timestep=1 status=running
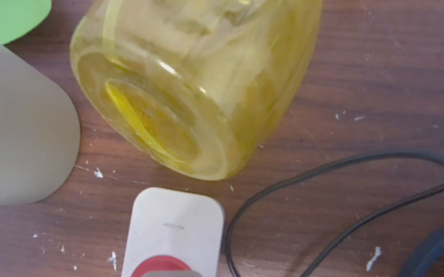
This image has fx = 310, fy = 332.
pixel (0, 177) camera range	12.3 cm
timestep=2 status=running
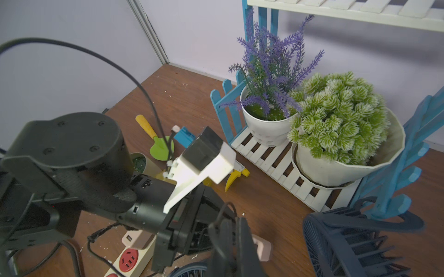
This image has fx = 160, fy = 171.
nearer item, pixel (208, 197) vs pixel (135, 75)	pixel (208, 197)
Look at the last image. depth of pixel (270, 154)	38.6 cm
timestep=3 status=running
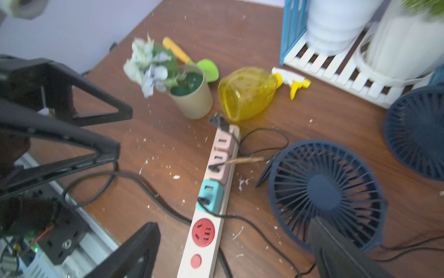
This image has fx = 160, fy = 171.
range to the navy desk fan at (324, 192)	17.9 cm
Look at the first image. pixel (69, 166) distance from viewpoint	17.5 cm
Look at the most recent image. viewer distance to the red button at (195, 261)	22.2 cm
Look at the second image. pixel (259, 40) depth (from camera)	24.9 cm
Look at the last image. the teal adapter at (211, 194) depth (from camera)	21.4 cm
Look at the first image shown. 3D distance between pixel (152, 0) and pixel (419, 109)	14.9 cm
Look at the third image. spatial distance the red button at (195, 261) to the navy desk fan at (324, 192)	19.5 cm
